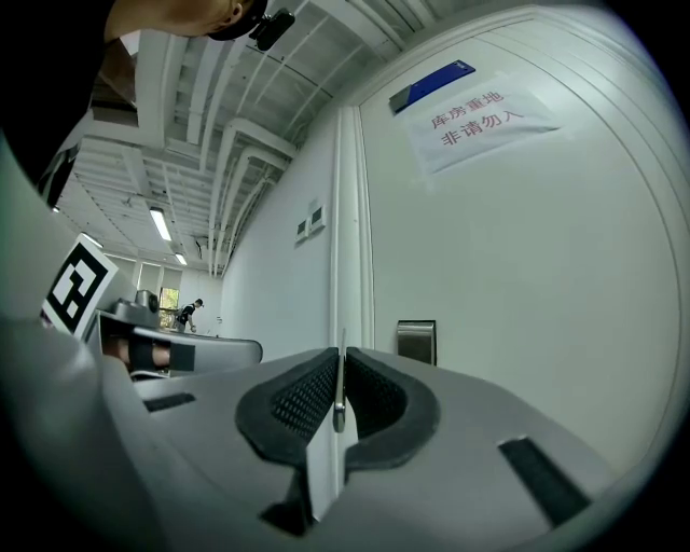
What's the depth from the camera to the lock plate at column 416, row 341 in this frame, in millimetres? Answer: approx. 251 mm
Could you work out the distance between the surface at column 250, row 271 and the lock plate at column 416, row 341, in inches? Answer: approx. 57 in
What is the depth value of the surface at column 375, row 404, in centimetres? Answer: approx. 7 cm
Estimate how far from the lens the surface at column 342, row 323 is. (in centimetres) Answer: approx. 37 cm
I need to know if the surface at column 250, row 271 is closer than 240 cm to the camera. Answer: yes
